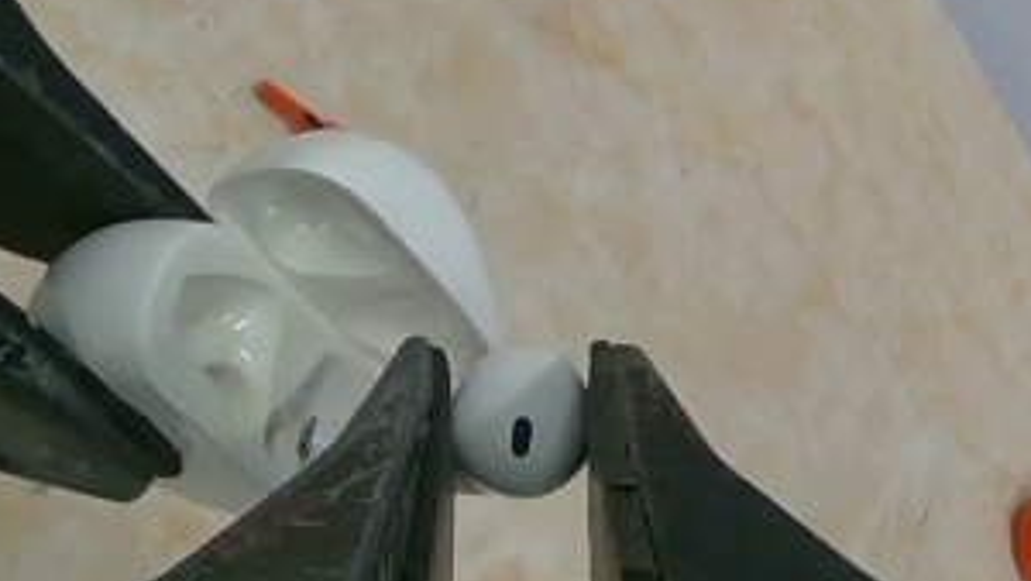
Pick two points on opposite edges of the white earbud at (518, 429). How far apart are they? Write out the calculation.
Physical span ≈ 1.6 cm
Endpoints: (518, 348), (518, 496)
Span in the image = 496 − 348 = 148 px
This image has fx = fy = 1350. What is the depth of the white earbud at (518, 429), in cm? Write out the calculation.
Depth = focal length × physical span / span in the image = 1350 × 1.6 / 148 = 14.6 cm
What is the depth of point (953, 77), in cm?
70.4
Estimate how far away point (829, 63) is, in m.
0.631
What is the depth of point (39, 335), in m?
0.137
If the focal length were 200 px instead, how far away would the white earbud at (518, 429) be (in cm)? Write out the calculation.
Depth = focal length × physical span / span in the image = 200 × 1.6 / 148 = 2.2 cm
